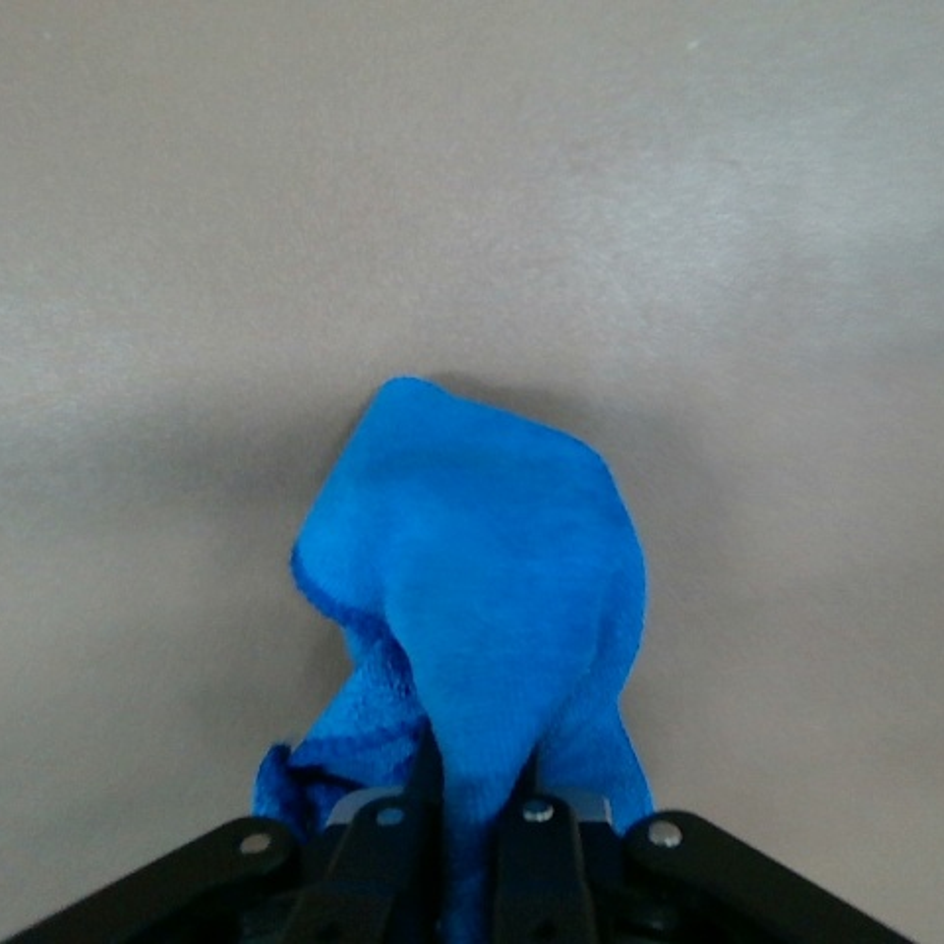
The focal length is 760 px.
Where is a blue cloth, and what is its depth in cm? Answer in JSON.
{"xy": [469, 545], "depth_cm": 14.3}
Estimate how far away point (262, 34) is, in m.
0.154
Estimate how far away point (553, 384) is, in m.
0.168
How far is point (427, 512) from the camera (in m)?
0.148
